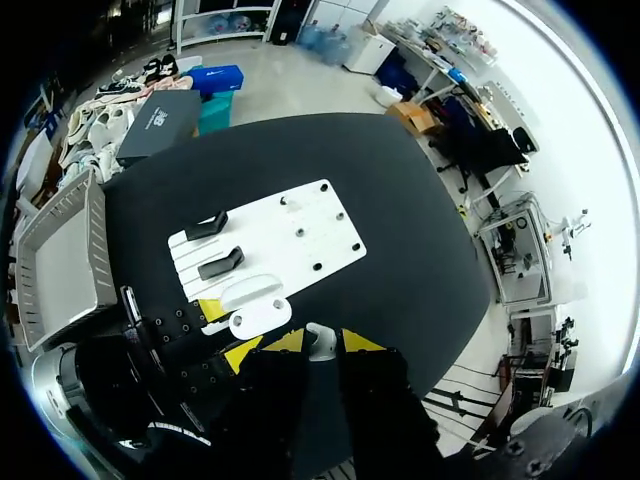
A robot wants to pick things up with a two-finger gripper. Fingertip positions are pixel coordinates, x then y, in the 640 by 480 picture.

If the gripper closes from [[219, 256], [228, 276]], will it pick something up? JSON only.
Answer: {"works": true}

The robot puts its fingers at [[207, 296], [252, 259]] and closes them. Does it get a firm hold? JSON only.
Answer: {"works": false, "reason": "slips"}

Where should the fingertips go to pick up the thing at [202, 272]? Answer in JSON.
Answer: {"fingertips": [[216, 254], [228, 280]]}

